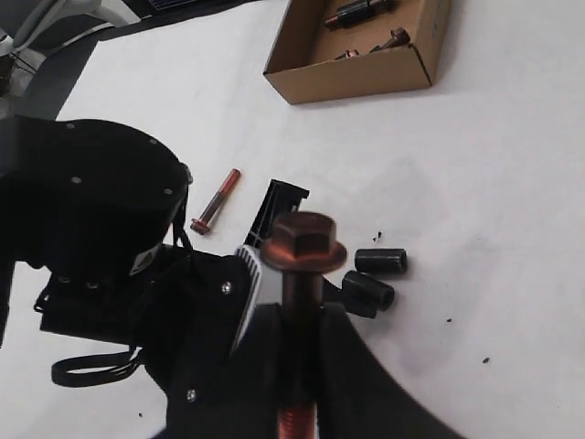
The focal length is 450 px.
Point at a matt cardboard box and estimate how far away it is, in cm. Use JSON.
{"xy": [303, 70], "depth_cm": 38.7}
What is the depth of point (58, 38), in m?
1.489
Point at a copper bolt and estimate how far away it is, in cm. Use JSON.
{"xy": [199, 224], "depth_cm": 41.5}
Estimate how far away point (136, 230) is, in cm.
17.5
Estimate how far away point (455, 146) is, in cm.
33.4
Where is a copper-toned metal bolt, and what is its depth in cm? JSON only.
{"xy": [303, 249], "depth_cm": 8.9}
